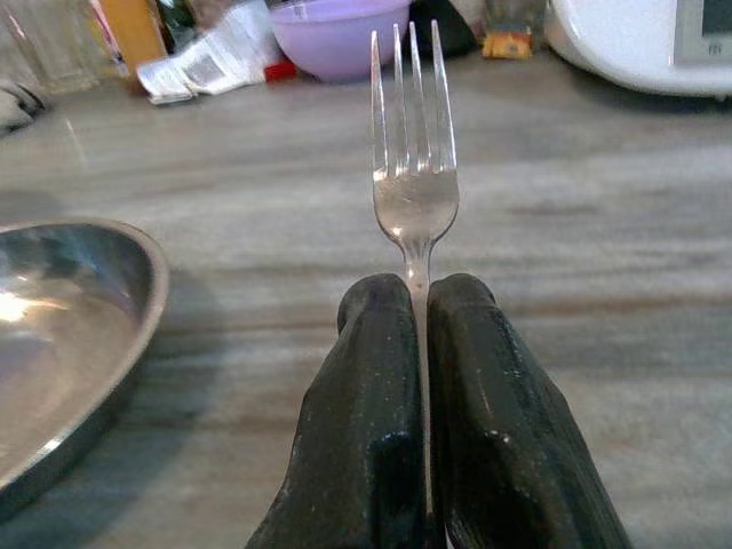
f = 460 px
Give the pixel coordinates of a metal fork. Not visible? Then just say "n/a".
column 413, row 159

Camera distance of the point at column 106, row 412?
That's 137 millimeters.

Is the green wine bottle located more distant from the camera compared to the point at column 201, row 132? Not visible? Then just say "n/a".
n/a

